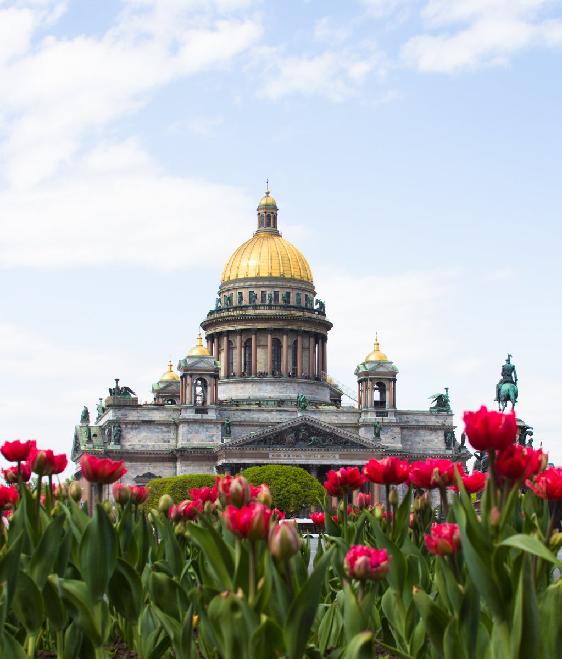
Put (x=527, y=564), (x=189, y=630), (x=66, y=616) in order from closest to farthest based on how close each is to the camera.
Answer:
(x=527, y=564) < (x=189, y=630) < (x=66, y=616)

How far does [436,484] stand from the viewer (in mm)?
9141

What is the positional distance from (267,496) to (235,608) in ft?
5.23

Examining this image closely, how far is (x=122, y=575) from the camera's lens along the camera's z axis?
8.88m

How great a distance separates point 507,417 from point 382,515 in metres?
5.69

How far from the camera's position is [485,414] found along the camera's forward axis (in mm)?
6566

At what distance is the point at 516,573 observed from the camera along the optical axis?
675cm

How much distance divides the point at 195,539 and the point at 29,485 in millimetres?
13282

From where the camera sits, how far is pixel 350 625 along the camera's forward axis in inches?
273

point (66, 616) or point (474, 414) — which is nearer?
point (474, 414)

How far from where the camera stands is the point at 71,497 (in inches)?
370

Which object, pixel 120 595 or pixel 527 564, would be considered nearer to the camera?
pixel 527 564

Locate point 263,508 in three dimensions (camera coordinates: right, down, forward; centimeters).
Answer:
(-11, 112, 649)

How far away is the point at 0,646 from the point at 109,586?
1477 millimetres

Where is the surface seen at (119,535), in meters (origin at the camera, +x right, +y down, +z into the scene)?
(-1.47, 1.87, 9.39)

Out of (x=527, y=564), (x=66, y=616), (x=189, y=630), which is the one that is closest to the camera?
(x=527, y=564)

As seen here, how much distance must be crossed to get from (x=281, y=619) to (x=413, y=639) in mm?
1728

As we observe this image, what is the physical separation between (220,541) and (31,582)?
1.88 meters

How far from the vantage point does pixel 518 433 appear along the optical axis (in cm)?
4691

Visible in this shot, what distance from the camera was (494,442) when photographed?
6.53 meters

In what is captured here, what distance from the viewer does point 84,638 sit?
351 inches

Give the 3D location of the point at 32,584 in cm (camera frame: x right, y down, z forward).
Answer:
(-196, 201, 815)
